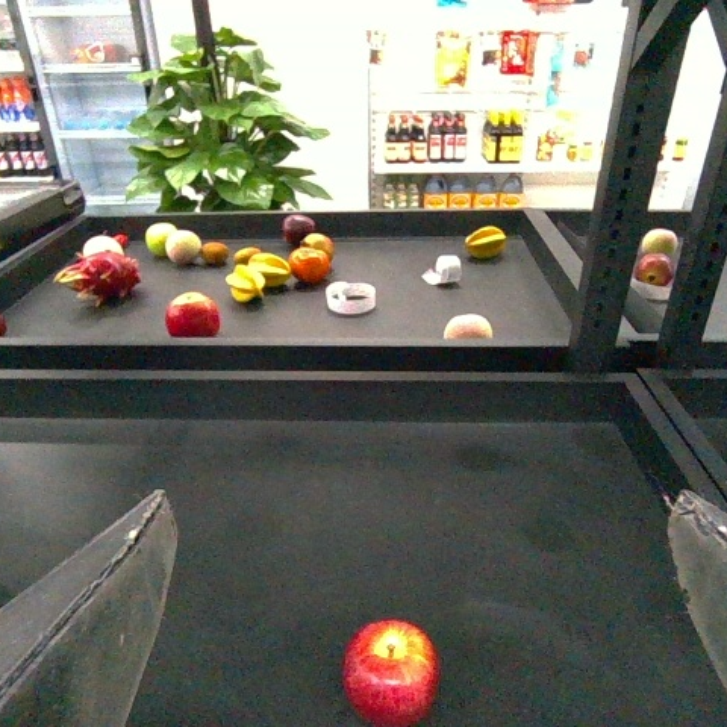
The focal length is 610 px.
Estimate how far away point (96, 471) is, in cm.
76.4
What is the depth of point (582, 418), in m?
0.831
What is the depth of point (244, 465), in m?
0.770
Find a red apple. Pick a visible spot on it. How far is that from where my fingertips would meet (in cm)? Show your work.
Where the fingertips would meet: pixel (407, 506), depth ≈ 10.0 cm
Red apple: pixel (390, 670), depth ≈ 45.8 cm
Ahead = object depth - fingertip depth = 45.8 - 10.0 = 35.8 cm
Right of the fingertips ≈ 1.5 cm
Down from the fingertips ≈ 20.6 cm
Straight-line distance = √(ahead² + right² + down²) = √(35.8² + 1.5² + 20.6²) = 41.3 cm
